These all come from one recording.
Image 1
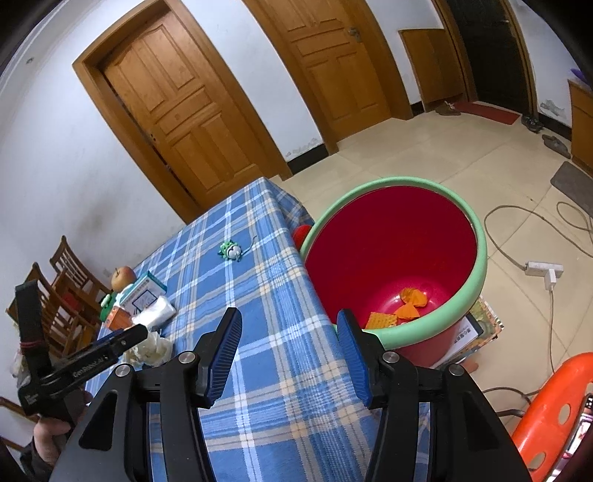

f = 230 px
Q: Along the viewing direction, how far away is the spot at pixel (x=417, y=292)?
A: About 40.6 centimeters
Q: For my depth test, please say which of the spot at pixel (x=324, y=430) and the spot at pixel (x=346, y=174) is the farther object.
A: The spot at pixel (x=346, y=174)
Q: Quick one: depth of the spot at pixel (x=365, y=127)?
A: About 187.2 centimeters
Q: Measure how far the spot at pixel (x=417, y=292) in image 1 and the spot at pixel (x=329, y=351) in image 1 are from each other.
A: About 32.6 centimeters
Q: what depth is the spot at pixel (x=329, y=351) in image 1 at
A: About 16.7 centimeters
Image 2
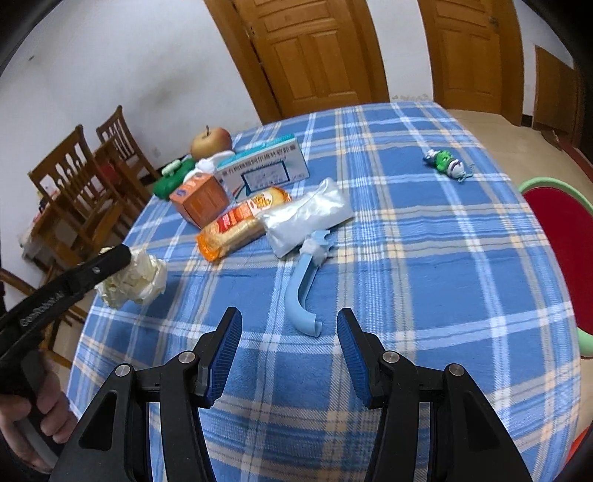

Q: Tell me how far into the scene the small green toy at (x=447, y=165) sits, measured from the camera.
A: About 17.3 centimeters
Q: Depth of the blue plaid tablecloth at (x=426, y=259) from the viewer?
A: About 14.1 centimeters
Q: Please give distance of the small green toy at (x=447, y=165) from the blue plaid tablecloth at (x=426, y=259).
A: About 11.2 centimeters
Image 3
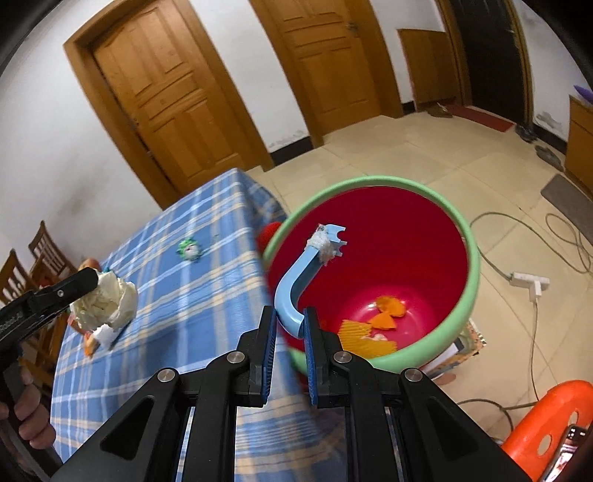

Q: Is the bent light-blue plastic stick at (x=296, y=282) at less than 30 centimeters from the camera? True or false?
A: True
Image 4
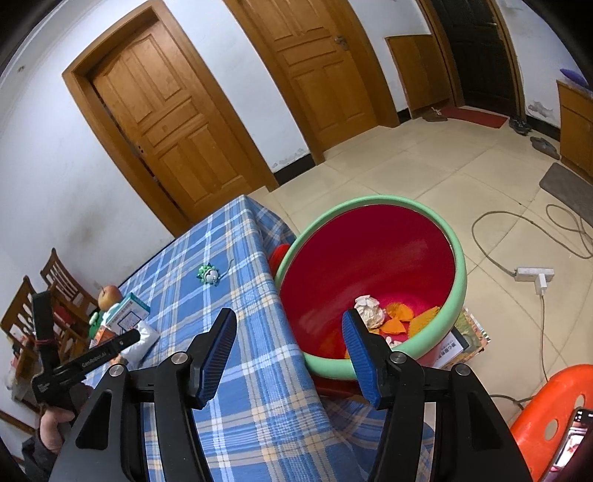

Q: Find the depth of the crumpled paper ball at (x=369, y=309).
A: About 41.7 centimeters
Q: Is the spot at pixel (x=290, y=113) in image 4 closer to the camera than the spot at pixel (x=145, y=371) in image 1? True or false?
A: False
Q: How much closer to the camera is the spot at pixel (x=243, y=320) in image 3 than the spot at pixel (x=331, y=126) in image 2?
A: 12.8 centimeters
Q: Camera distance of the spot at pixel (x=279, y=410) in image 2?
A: About 11.3 centimeters
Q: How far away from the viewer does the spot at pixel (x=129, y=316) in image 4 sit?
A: About 32.0 centimeters
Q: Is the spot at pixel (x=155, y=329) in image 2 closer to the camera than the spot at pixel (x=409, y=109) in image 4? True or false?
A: True
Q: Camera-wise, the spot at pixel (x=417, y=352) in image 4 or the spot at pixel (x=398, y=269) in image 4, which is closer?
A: The spot at pixel (x=417, y=352) in image 4
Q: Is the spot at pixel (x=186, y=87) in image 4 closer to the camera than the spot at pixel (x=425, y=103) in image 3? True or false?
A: True
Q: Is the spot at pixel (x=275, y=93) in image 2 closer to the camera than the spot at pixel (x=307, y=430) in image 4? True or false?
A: False
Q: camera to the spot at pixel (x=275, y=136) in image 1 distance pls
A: About 158.3 centimeters
